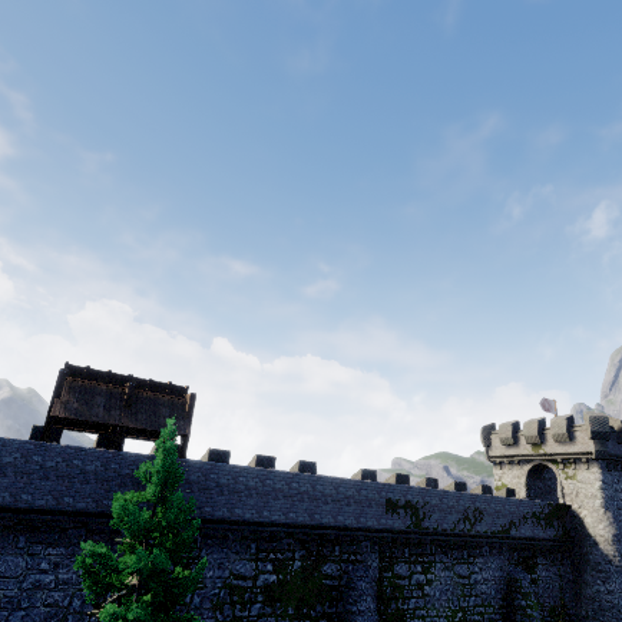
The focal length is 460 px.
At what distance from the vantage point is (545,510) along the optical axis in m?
33.0

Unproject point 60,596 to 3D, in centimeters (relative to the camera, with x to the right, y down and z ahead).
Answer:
(-1001, 1152, 1787)

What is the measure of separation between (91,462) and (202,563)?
8.75m

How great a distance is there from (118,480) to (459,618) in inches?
875

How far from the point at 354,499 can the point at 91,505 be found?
13.6 m

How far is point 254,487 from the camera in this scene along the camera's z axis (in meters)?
22.6

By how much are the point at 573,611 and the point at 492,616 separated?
8.86 m

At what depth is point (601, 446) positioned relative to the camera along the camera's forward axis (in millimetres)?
33894

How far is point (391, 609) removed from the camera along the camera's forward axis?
81.9 feet

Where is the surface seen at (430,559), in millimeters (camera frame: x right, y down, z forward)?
(7386, 15378, 27248)

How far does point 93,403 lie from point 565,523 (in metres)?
34.2

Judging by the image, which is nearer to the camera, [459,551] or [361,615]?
[361,615]

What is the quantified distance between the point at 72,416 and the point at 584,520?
118 feet

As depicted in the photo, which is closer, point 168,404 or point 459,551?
point 168,404

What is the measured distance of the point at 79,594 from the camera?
18.2 meters

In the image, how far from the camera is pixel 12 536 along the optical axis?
17.7 metres

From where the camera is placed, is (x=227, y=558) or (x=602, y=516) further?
(x=602, y=516)

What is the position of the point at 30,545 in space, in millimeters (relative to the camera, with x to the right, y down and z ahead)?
(-11171, 9415, 17933)

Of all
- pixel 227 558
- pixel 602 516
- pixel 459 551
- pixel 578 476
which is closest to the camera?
pixel 227 558

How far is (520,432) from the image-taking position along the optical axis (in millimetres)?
39889

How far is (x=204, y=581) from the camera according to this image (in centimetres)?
2063

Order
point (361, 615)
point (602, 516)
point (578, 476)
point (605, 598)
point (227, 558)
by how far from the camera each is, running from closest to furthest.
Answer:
point (227, 558) → point (361, 615) → point (605, 598) → point (602, 516) → point (578, 476)

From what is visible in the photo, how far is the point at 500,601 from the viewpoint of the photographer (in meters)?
29.1
